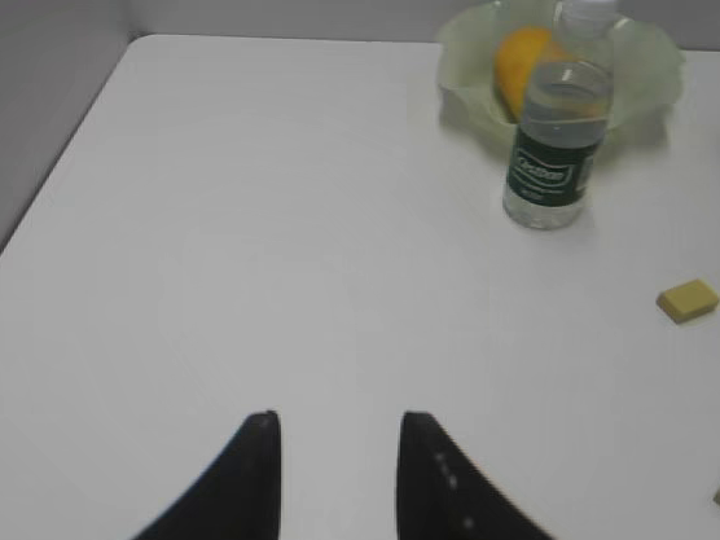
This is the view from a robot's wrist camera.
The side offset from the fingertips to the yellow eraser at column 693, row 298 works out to 9.4 inches right.
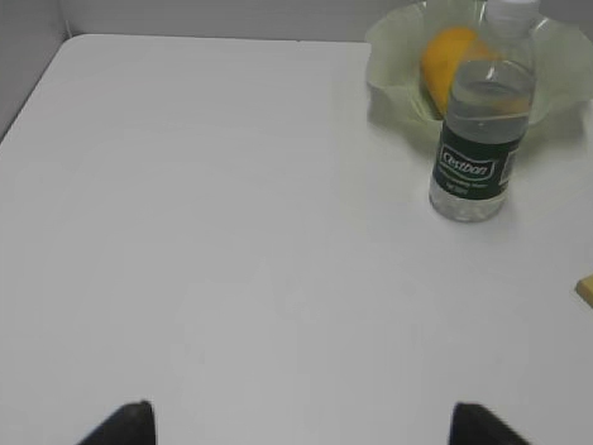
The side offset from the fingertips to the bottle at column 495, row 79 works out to 5.3 inches right.
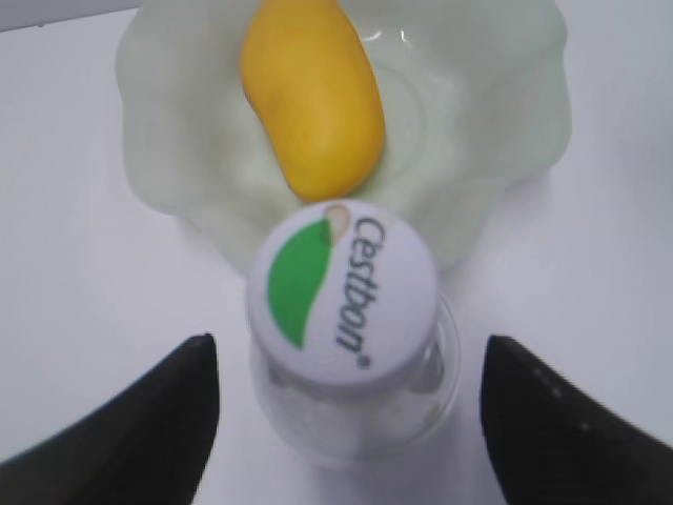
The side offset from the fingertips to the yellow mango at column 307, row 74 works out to 0.6 inches left.
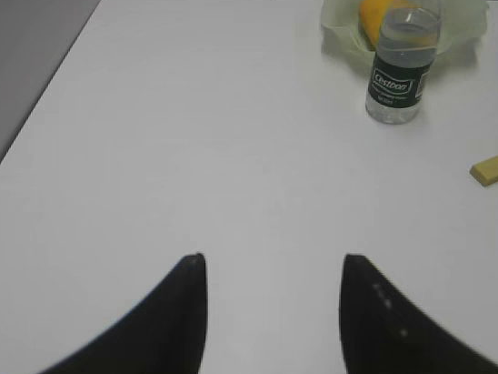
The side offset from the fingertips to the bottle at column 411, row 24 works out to 5.2 inches right.
